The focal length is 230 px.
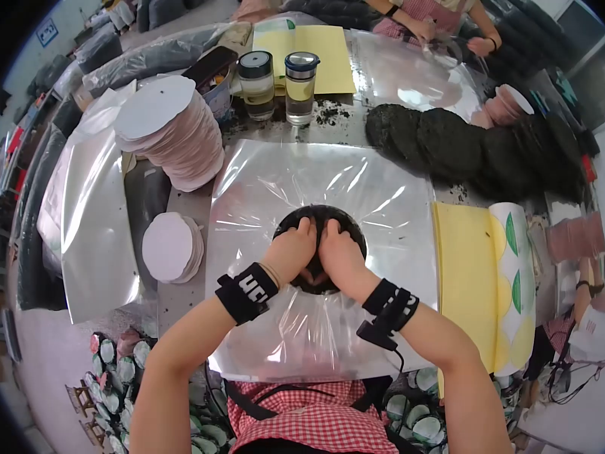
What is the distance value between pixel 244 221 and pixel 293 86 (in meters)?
0.307

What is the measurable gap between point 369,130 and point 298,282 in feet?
1.378

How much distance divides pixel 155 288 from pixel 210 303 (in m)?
0.258

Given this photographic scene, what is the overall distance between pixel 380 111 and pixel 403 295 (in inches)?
19.37

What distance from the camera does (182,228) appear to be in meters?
0.441

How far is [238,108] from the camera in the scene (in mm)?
568

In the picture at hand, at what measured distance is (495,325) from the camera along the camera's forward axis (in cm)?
41.5

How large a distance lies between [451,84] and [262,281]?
1.150 m

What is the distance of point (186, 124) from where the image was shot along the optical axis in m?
0.309

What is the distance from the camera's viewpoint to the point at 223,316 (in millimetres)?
299

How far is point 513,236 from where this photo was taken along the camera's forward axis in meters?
0.428

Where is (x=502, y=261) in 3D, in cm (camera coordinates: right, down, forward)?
(52.5, 8.4, 43.6)

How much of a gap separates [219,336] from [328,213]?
0.301 meters

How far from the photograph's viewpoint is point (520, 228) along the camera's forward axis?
434 mm

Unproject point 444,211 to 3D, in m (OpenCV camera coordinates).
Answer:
(0.348, -0.043, 0.496)

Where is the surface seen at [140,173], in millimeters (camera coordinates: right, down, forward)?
(-432, -148, 496)

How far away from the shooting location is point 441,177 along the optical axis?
1.656 feet

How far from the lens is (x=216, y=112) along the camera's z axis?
512 millimetres
